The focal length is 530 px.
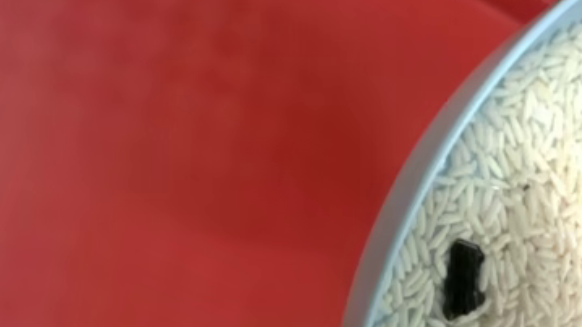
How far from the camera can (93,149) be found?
0.20 metres

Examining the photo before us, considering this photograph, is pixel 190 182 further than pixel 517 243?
Yes

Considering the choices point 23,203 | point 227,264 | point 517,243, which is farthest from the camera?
point 227,264

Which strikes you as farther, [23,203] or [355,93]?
[355,93]

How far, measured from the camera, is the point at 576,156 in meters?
0.12

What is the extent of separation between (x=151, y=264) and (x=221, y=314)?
3.5cm

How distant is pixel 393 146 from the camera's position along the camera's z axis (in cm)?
24.5

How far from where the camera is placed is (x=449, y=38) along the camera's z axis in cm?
25.7

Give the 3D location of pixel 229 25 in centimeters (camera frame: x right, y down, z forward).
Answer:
(-2.4, -5.6, 22.2)

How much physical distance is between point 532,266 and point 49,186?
16.6 cm

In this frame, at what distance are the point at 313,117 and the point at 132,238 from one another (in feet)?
0.30

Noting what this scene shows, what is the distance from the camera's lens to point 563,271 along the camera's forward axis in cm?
12.0

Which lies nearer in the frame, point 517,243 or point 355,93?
point 517,243

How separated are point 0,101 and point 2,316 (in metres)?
0.08

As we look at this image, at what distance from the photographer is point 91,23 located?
205 mm

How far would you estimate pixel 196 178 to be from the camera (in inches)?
8.48

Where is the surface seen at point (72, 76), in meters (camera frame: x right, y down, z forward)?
(-0.079, -0.031, 0.202)

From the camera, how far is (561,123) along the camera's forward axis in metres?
0.12

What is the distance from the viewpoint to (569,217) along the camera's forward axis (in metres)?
0.12

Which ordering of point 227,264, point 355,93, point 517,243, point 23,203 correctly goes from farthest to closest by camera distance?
point 355,93 > point 227,264 > point 23,203 > point 517,243

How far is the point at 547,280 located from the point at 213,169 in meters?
0.14

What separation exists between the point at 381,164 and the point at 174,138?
3.67 inches

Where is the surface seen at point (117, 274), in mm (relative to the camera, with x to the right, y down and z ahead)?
(-66, 43, 204)
